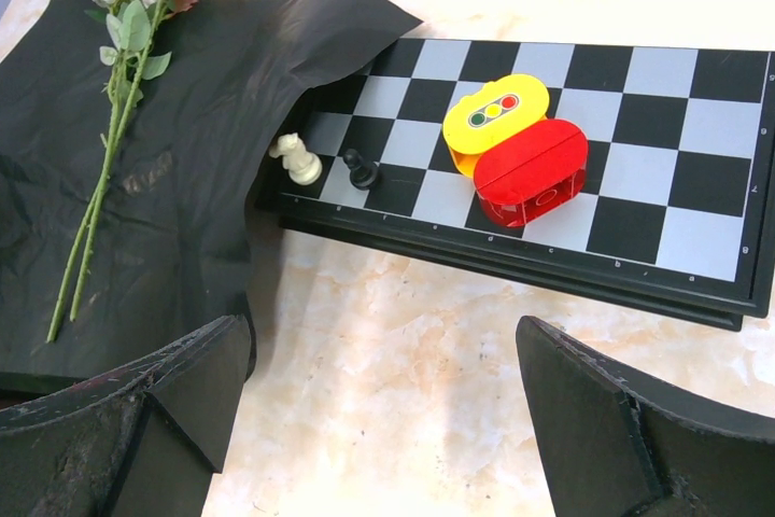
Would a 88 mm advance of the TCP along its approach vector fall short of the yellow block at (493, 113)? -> yes
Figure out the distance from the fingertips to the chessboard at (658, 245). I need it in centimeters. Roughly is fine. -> 18
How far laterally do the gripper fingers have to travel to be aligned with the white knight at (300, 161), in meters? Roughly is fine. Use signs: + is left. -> +0.06
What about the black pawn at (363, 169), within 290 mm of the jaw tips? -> yes
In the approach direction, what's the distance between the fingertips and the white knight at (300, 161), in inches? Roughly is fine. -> 7
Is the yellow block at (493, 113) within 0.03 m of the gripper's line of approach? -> no
